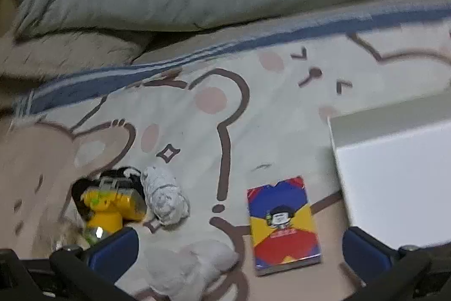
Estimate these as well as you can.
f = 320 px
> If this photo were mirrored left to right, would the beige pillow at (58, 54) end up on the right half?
yes
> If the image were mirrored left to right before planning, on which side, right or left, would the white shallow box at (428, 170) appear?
left
